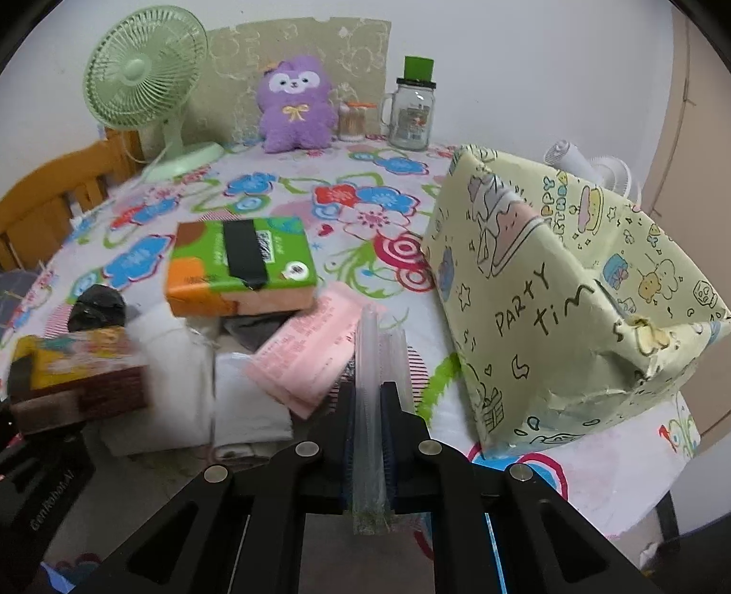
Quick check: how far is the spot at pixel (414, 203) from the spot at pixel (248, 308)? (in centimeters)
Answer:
23.6 cm
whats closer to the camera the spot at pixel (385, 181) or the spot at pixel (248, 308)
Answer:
The spot at pixel (248, 308)
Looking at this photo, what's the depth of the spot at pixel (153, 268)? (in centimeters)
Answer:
21.2 cm
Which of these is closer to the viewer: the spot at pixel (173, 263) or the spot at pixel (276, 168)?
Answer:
The spot at pixel (173, 263)
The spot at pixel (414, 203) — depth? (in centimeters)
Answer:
30.9 cm
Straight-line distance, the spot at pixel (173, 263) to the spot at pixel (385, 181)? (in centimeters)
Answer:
29.6 cm
